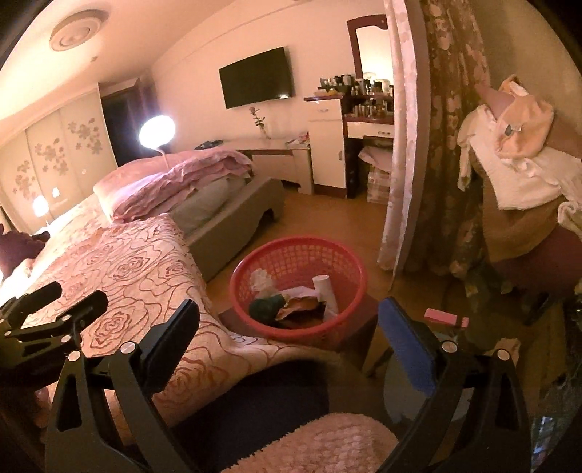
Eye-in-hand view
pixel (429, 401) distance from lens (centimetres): 4.0
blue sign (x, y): Not in frame
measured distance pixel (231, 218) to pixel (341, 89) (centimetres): 123.0
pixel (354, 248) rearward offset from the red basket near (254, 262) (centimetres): 82.8
